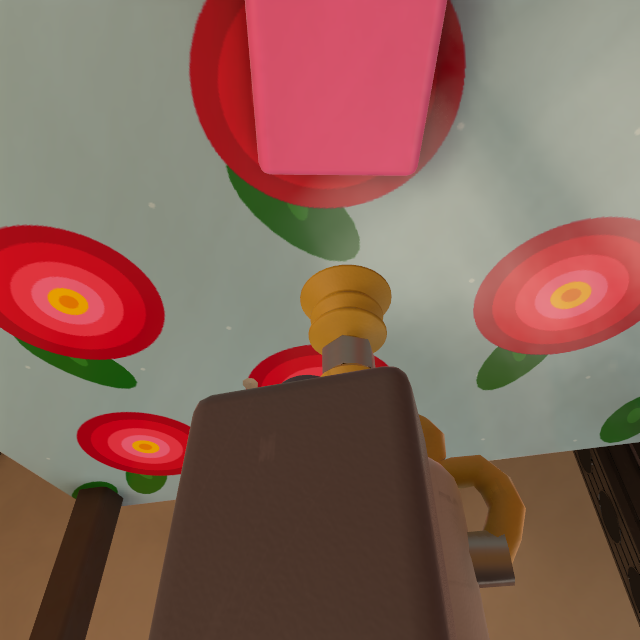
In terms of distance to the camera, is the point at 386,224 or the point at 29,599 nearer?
the point at 386,224

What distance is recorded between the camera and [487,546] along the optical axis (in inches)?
3.23

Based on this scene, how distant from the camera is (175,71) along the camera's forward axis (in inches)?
12.45

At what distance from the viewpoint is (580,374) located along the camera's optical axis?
1.834 ft

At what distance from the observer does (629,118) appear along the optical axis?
34.0 cm

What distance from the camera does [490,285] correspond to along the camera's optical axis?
1.497ft

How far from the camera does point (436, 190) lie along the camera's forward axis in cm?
38.2

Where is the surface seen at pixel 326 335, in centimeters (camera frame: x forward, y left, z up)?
(12.3, -0.2, -0.4)

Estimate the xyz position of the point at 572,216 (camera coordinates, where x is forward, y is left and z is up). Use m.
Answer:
(0.400, -0.205, 0.084)

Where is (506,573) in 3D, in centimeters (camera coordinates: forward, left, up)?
(8.0, -3.0, -4.1)

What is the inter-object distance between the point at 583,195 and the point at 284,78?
250 millimetres

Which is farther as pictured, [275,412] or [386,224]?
[386,224]

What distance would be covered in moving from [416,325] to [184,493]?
0.450 meters

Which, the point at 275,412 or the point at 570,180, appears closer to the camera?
the point at 275,412

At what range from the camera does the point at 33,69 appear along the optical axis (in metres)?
0.315

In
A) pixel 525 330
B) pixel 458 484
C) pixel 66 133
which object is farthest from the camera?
pixel 525 330

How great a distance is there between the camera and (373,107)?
30.4 centimetres

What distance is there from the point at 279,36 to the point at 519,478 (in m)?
1.511

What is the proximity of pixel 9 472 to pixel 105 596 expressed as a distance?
805 mm

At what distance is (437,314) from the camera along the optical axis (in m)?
0.485

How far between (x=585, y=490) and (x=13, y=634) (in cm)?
184.6

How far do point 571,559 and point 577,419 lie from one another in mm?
925

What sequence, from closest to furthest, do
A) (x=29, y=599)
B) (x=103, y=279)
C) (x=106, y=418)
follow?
(x=103, y=279), (x=106, y=418), (x=29, y=599)
